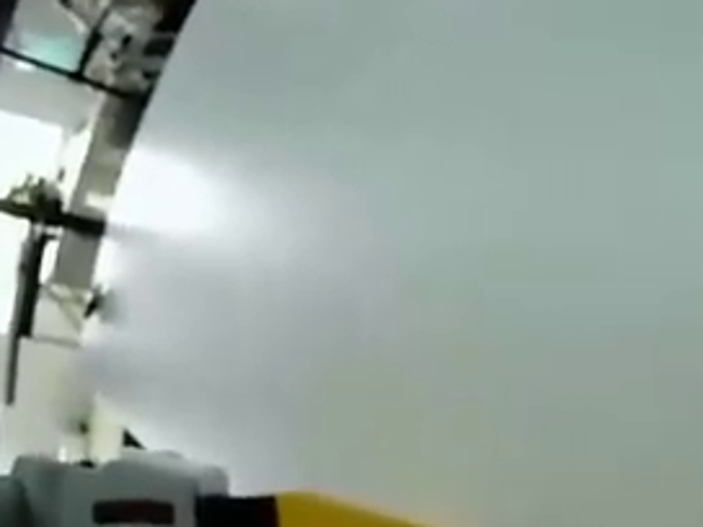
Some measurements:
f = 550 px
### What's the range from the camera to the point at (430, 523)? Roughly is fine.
The point at (430, 523) sits about 6 inches away.

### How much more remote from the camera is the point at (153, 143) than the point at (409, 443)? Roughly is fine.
Estimated 18 inches.

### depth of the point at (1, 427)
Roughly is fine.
I'd estimate 130 inches.

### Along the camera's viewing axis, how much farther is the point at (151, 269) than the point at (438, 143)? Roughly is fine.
Roughly 10 inches farther from the camera.

